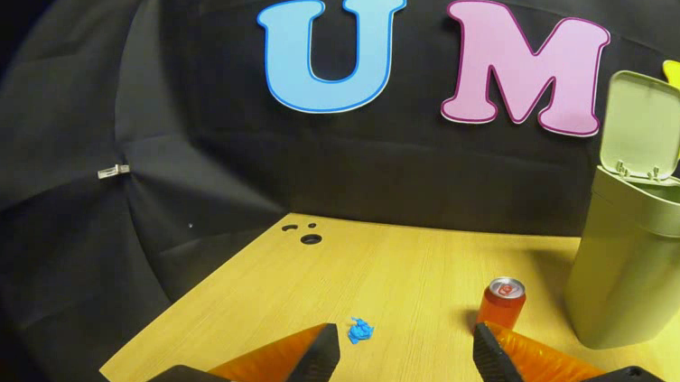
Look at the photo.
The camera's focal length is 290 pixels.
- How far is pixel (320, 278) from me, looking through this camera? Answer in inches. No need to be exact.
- 21 inches
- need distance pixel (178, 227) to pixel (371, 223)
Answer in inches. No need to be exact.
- 22 inches
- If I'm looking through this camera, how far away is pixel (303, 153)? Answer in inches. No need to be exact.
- 27 inches
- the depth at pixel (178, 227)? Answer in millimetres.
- 741 millimetres
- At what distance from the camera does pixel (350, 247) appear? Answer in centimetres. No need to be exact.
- 64 centimetres
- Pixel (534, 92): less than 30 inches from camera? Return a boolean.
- True
